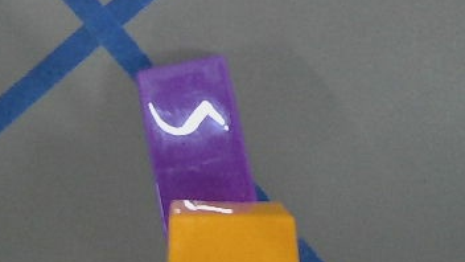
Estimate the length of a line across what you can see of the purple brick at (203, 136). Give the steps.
Real size ≈ 3.0 cm
Edges: (149, 148), (240, 129)
Apparent size = √((240 − 149)² + (148 − 129)²) = 93 px
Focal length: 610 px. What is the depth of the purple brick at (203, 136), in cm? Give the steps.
Depth = focal length × real size / apparent size = 610 × 3.0 / 93 = 19.7 cm
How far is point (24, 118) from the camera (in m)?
0.226
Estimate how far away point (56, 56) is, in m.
0.225
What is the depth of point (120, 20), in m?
0.226
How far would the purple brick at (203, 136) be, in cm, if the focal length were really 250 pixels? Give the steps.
Depth = focal length × real size / apparent size = 250 × 3.0 / 93 = 8.1 cm
